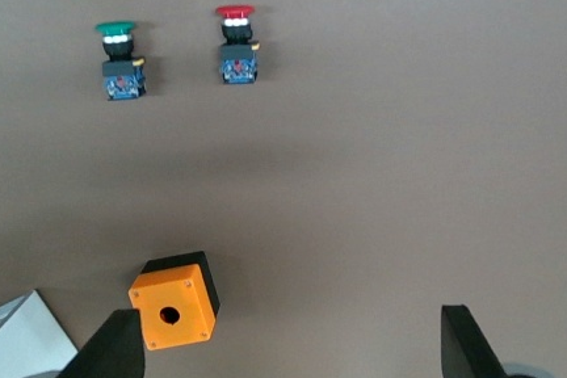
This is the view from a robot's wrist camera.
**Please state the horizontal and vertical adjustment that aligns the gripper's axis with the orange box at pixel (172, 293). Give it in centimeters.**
left by 15.1 cm, down by 15.8 cm

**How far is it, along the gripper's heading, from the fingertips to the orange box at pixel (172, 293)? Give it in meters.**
0.366 m

